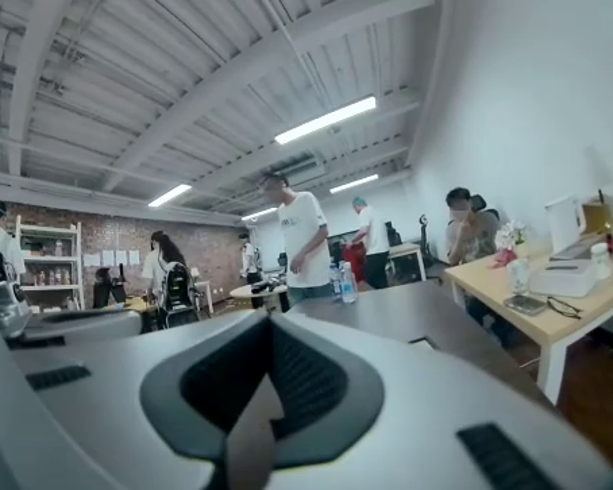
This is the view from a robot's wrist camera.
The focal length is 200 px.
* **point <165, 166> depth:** 298 centimeters
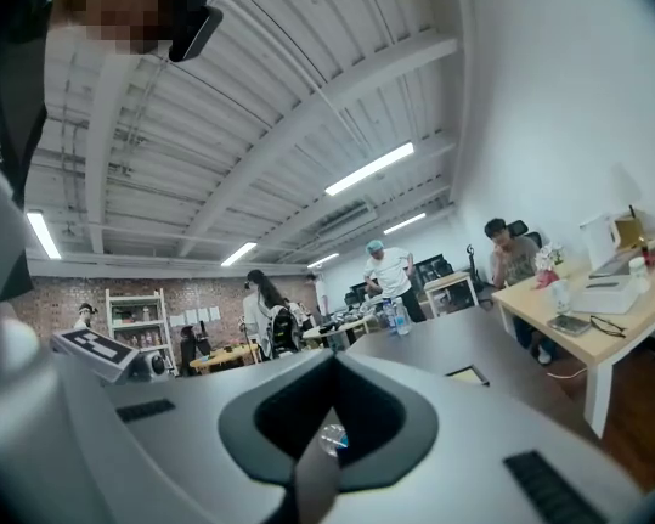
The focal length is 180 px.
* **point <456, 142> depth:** 228 centimeters
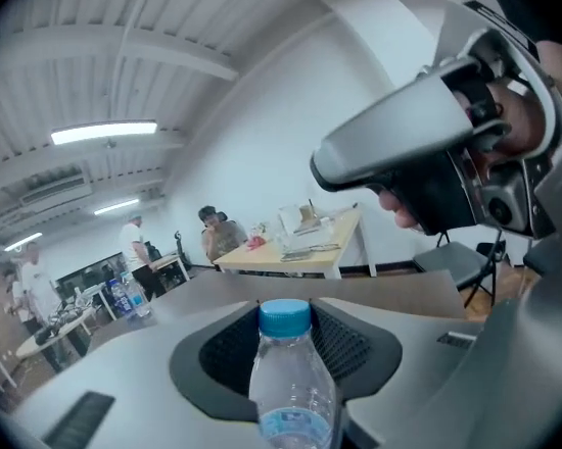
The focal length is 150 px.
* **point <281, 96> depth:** 145 centimeters
